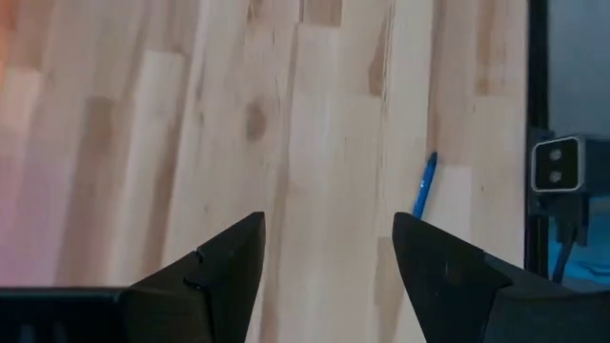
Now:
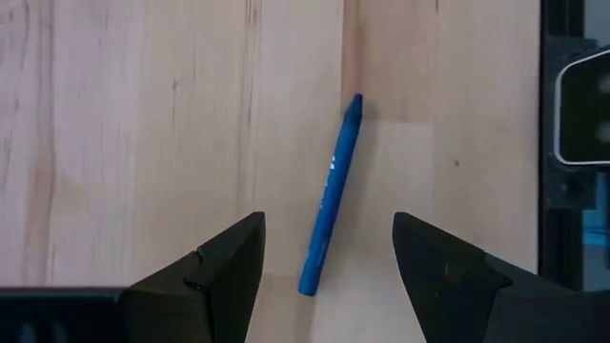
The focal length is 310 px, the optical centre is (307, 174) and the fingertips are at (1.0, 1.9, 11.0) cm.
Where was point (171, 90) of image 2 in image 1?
[343, 142]
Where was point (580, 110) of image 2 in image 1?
[544, 165]
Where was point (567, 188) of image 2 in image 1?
[540, 204]
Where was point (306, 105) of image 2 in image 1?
[409, 155]
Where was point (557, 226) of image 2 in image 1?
[533, 229]
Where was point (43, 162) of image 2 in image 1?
[283, 172]
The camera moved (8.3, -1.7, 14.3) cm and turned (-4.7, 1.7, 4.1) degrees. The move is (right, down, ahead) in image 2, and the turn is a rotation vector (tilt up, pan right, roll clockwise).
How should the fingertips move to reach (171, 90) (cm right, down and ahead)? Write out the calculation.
Match in image 1: (343, 142)
Lens distortion: small
With the camera's turn undone = (343, 142) rotated by (4.7, -1.7, -4.1) degrees = (331, 114)
Disparity in x = 331 - 171 = 160 px
Pixels from centre = 331 - 307 = 24 px
Depth = (focal length · move right - pixels from centre · move ahead) / disparity = (310 · 8.3 - 24 · 14.3) / 160 = (2573 - 343.2) / 160 = 2229.8 / 160 = 13.9 cm
Right of the camera = (x - centre x) · depth / focal length = (171 - 307) · 13.9 / 310 = -6.1 cm
Down from the camera = (y - centre y) · depth / focal length = (90 - 174) · 13.9 / 310 = -3.8 cm
Offset = (right, down, depth) - fingertips = (-6.1, -3.8, 13.9) - (1.0, 1.9, 11.0) = (-7.1, -5.7, 2.9) cm
Is that point where the fingertips would close? no
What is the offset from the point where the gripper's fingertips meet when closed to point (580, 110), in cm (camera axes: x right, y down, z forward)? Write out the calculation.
Match in image 1: (544, 165)
Lens distortion: small
With the camera's turn undone = (544, 165) rotated by (4.7, -1.7, -4.1) degrees = (529, 124)
Disparity in x = 529 - 580 = -51 px
Pixels from centre = 529 - 307 = 222 px
Depth = (focal length · move right - pixels from centre · move ahead) / disparity = (310 · 8.3 - 222 · 14.3) / (-51) = (2573 - 3174.6) / (-51) = -601.6 / (-51) = 11.8 cm
Right of the camera ≈ 10.6 cm
Down from the camera ≈ -2.5 cm
Offset = (right, down, depth) - fingertips = (10.6, -2.5, 11.8) - (1.0, 1.9, 11.0) = (9.6, -4.4, 0.8) cm
Is that point where the fingertips would close? no
